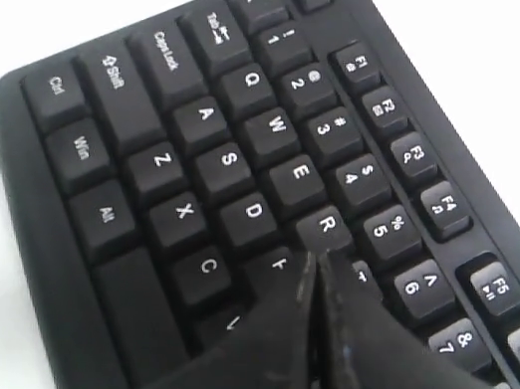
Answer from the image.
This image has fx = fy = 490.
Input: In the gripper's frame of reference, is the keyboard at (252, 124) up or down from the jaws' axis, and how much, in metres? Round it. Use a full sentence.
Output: The up/down move of the end effector in its own frame that lines it up with the keyboard at (252, 124) is 0.03 m up.
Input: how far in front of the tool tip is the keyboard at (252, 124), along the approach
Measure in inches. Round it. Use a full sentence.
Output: Moving straight along its axis, the tool tip reaches the level of the keyboard at (252, 124) after 2 in.
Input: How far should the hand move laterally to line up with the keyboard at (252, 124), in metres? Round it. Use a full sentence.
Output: Measured left/right from the fingertips, the keyboard at (252, 124) sits 0.02 m to the left.
